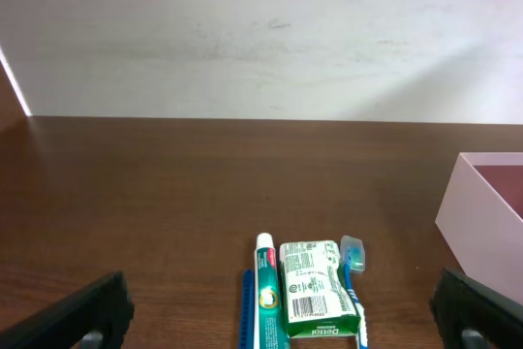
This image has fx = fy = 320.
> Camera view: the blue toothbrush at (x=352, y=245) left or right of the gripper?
right
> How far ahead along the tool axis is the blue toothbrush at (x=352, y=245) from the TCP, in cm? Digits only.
18.6
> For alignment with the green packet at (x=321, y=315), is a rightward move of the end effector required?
yes
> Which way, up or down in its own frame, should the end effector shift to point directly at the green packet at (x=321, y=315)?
down
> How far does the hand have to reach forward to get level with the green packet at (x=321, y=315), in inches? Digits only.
3.7
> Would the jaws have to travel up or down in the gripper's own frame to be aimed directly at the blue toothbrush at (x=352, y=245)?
down
